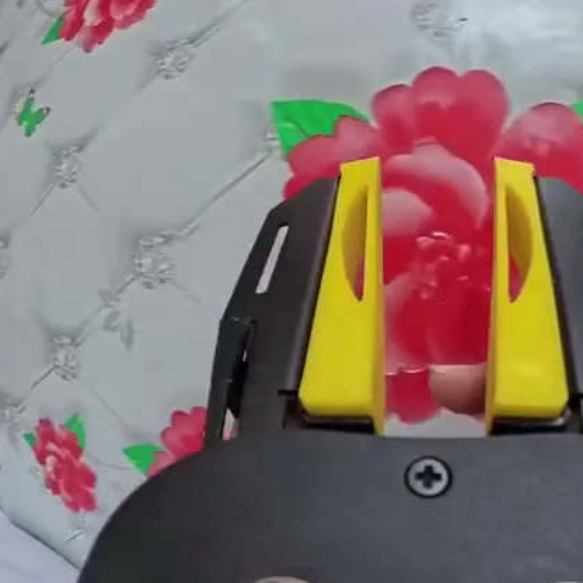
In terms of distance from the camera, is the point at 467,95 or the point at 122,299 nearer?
the point at 467,95

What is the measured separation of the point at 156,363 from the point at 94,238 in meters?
0.09

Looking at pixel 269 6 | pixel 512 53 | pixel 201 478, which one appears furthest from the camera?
pixel 269 6

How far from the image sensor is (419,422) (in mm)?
184

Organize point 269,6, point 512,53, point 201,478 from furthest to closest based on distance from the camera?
point 269,6 → point 512,53 → point 201,478

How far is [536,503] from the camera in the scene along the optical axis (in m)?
0.04

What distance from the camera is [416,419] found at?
185mm

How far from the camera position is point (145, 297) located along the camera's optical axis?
234 millimetres

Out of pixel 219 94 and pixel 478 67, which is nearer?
pixel 478 67

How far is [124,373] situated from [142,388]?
1.6cm

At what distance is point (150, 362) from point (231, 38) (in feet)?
0.65

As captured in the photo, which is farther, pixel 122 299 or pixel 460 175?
pixel 122 299

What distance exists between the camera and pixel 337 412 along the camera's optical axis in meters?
0.07

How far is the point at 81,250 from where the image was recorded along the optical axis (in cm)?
25.3

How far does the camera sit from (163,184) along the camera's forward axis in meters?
0.23

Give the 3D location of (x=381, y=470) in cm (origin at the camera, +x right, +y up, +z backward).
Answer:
(1.1, -2.5, -5.3)

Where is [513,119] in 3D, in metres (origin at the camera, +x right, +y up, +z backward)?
(0.107, 0.081, -0.157)

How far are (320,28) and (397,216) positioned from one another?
0.12 metres

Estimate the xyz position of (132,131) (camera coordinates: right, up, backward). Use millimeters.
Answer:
(-107, 94, -237)

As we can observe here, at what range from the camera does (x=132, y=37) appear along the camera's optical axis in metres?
0.24

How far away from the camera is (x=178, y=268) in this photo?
0.23 meters

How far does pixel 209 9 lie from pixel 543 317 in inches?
10.37

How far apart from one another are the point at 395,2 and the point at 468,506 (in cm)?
23.1
